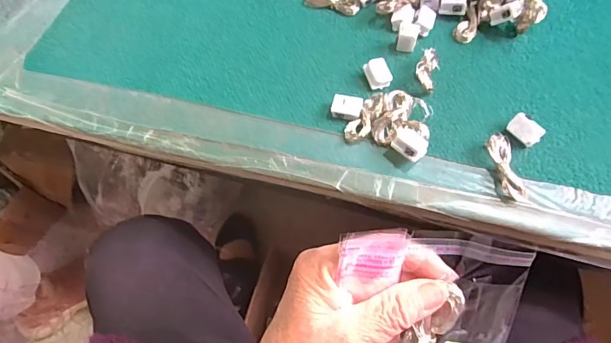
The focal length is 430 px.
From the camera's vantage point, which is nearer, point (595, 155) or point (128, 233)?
point (595, 155)

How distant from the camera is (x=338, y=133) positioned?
0.403 metres

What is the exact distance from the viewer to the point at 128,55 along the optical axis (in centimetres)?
46.3

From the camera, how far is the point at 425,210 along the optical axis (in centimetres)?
37.2

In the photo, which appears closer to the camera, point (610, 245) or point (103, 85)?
point (610, 245)

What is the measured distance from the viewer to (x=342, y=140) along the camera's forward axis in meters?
0.398

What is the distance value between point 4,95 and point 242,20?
0.855ft

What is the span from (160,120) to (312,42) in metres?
0.178

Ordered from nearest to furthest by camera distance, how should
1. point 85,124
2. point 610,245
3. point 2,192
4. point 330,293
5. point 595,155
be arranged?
point 330,293 → point 610,245 → point 595,155 → point 85,124 → point 2,192

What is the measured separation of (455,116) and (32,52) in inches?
17.97

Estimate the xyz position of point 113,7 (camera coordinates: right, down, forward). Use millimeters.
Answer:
(-222, -190, 494)

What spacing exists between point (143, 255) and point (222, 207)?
427mm

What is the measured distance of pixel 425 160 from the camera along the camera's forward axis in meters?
0.388

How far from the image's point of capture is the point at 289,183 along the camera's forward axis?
1.276 ft

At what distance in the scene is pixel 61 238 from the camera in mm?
1003

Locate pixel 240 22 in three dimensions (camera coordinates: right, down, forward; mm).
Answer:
(-72, -165, 473)

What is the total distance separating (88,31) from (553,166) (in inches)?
19.63

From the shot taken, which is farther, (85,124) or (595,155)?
(85,124)

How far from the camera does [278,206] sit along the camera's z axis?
3.035 ft

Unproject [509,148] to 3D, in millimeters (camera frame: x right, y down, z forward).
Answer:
(180, -20, 378)

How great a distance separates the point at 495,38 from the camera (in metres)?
0.445

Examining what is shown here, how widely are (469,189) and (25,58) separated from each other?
0.480m

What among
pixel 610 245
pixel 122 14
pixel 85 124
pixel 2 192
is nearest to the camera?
pixel 610 245
